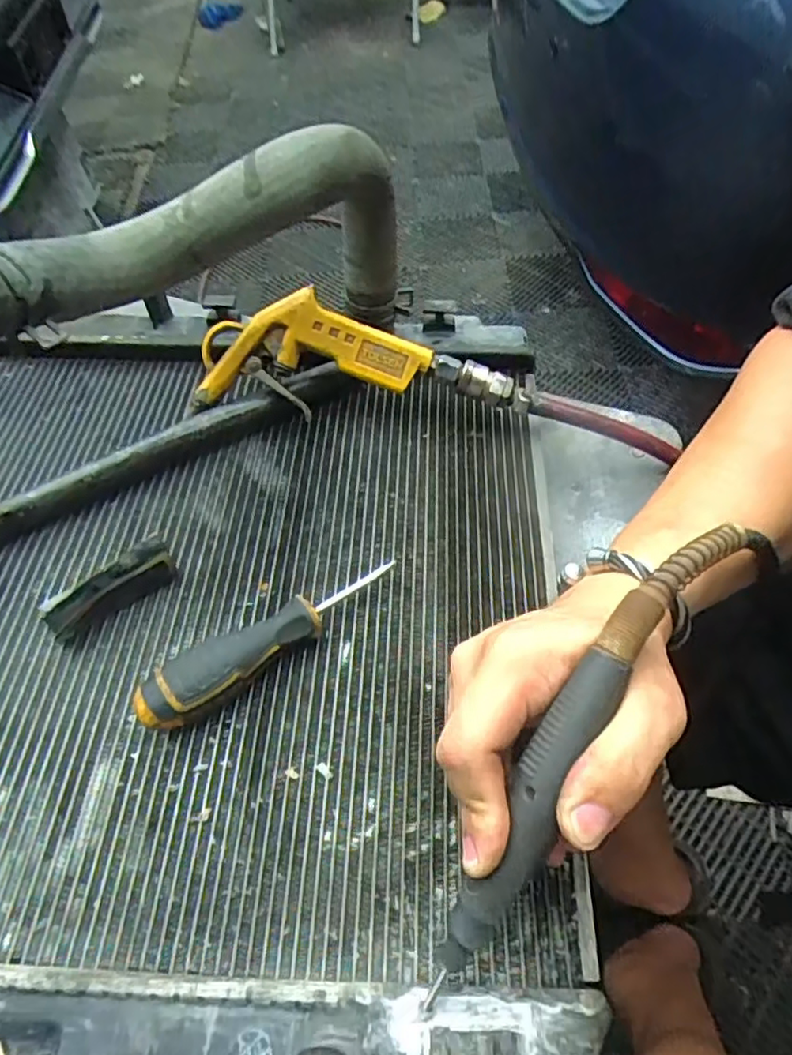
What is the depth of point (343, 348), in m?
0.39
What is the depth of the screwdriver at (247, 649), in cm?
32.9
